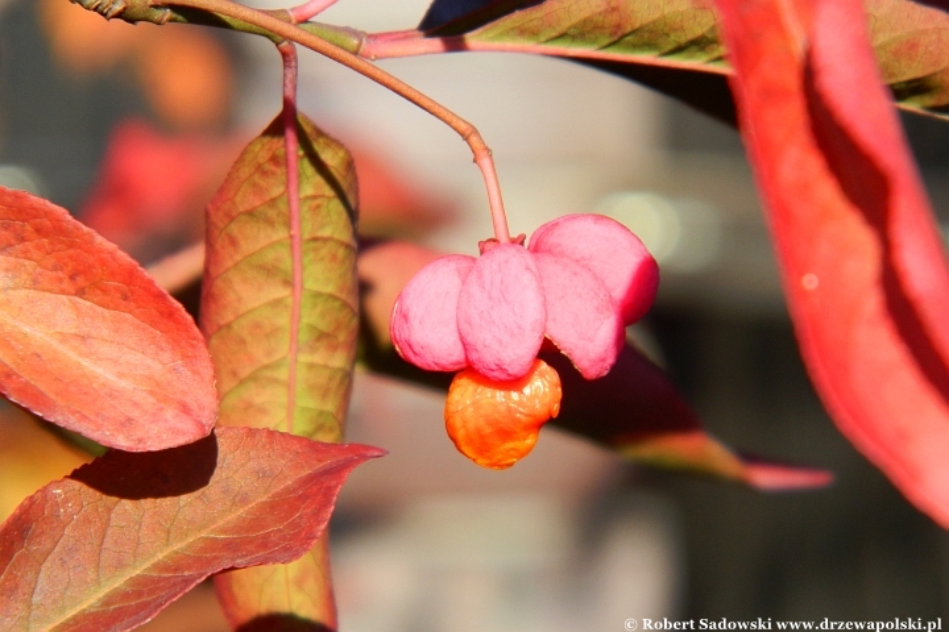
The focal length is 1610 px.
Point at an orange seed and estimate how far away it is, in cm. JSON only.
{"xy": [501, 414], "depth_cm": 10.2}
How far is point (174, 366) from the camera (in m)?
0.09
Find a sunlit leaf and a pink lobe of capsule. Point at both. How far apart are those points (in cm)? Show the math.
Sunlit leaf: pixel (285, 331), depth ≈ 11.4 cm
Pink lobe of capsule: pixel (502, 312), depth ≈ 10.0 cm
Gap in the image plane ≈ 1.5 cm
Depth gap = 11.4 − 10.0 = 1.4 cm
Distance = √(gap in the image plane² + depth gap²) = √(1.5² + 1.4²) = 2.1 cm
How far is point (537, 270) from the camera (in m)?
0.10
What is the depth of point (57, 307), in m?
0.09
